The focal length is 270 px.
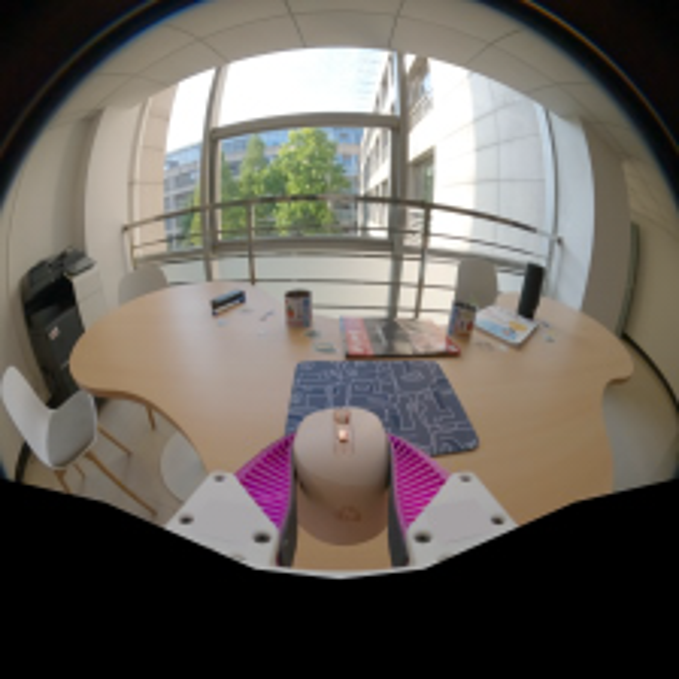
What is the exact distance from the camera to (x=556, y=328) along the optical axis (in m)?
0.76

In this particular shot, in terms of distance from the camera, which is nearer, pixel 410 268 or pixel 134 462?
pixel 134 462

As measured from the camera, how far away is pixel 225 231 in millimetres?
1875

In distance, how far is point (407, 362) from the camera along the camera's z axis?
55.9cm

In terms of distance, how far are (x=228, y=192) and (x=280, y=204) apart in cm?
47.7

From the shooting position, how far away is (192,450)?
114.0cm

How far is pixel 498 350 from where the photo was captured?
61.8 cm

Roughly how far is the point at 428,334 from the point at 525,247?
207.0 cm

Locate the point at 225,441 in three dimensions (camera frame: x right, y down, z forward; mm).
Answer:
(-174, 156, 356)

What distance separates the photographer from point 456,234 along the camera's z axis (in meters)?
1.86

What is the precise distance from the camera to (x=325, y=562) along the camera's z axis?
8.13 inches

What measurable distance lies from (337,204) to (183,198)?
4.753ft

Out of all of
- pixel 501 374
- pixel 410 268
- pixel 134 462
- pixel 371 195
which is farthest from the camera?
pixel 410 268

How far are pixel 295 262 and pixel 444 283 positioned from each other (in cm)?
118.8

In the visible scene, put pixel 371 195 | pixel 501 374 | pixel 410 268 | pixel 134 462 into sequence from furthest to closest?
pixel 410 268, pixel 371 195, pixel 134 462, pixel 501 374

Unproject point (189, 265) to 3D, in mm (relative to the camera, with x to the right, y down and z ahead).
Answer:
(-1330, -648, 2008)

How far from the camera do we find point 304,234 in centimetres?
190.4

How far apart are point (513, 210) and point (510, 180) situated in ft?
1.28

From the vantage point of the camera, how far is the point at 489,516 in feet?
0.21

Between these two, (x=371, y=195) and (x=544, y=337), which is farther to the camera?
(x=371, y=195)

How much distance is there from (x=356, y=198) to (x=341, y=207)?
0.466ft

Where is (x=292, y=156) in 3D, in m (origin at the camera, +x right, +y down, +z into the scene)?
(-0.354, -1.360, 1.610)

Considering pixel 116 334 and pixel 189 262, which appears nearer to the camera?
pixel 116 334
